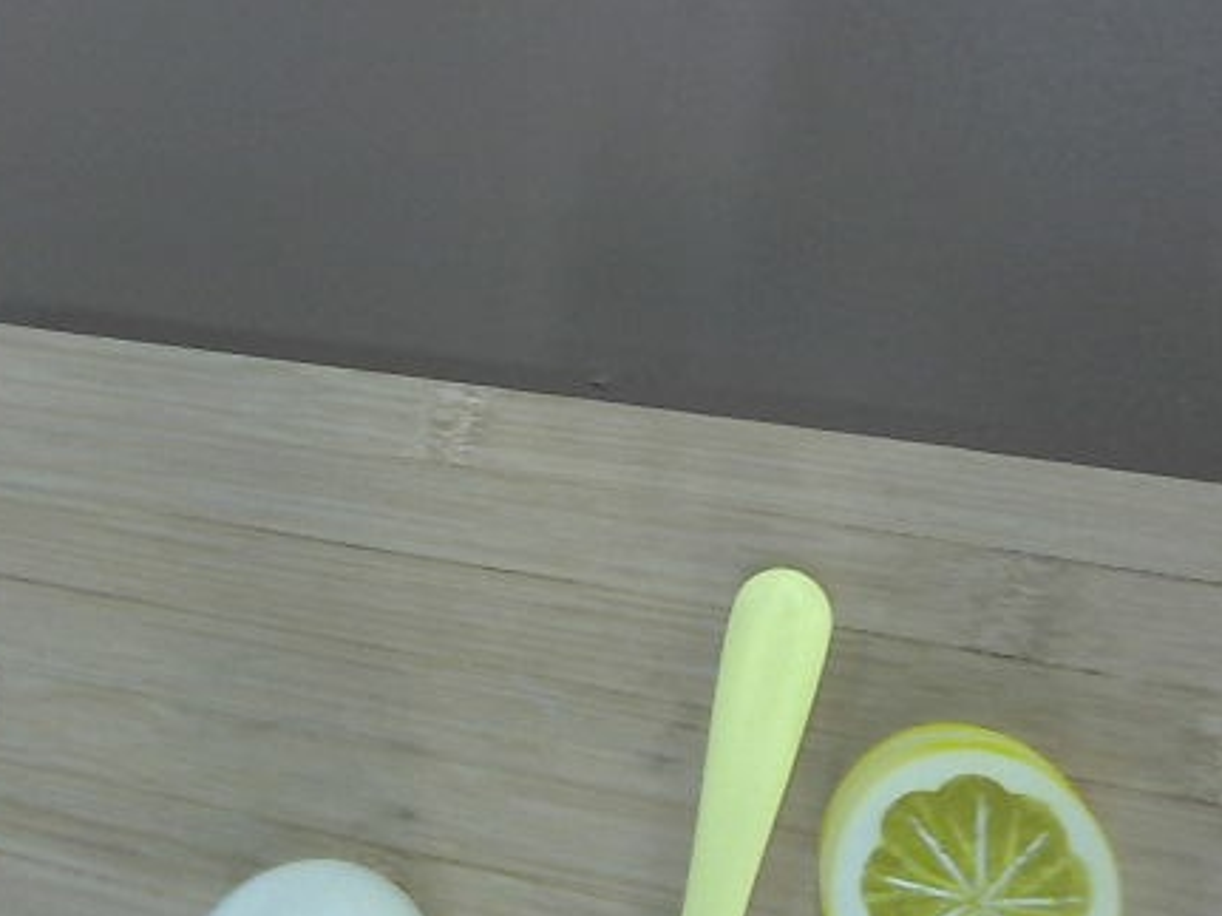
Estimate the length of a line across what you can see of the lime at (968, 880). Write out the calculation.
Real size ≈ 5.9 cm
Edge pixels: (820, 880), (1118, 880)
Size in pixels = 1118 - 820 = 298 px
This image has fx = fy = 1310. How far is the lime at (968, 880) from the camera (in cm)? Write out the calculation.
Distance = focal length * real size / size in pixels = 1310 * 5.9 / 298 = 25.9 cm
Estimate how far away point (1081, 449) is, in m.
0.298
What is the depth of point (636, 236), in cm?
32.6
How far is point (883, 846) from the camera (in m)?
0.269
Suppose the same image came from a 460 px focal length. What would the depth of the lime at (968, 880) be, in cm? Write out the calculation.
Distance = focal length * real size / size in pixels = 460 * 5.9 / 298 = 9.1 cm
